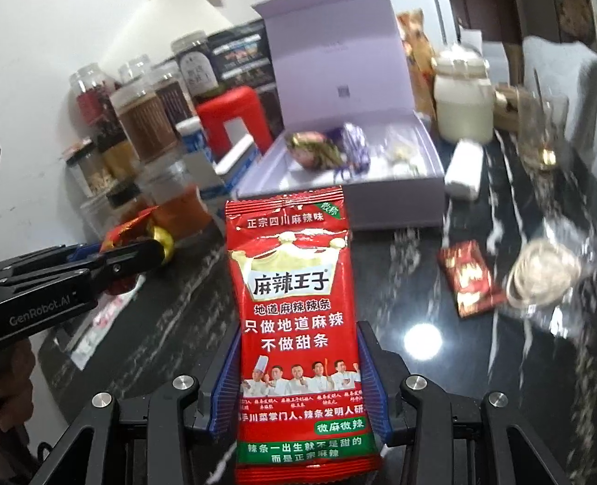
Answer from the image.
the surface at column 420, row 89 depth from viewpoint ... 37.9 cm
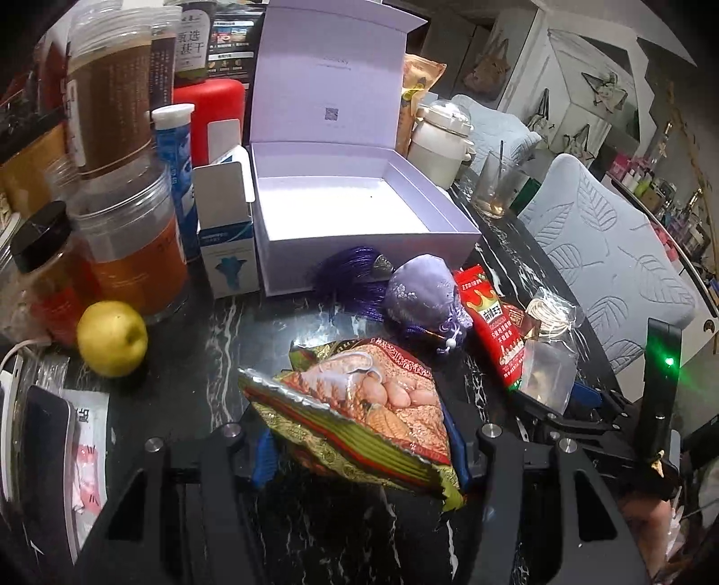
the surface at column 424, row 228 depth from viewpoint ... 35.0 cm
